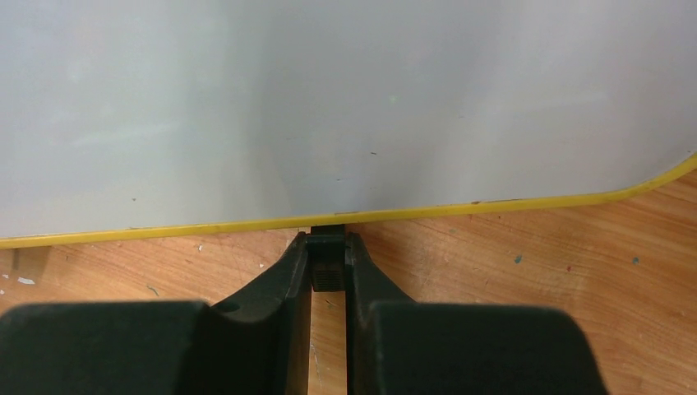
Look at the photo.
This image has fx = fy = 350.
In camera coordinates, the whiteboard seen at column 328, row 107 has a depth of 15.0 cm.
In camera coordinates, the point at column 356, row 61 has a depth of 14.6 cm.
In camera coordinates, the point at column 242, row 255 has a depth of 15.7 cm.
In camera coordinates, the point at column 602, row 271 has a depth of 14.2 cm.
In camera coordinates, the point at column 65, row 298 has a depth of 16.4 cm.
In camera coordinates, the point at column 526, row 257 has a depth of 14.5 cm.
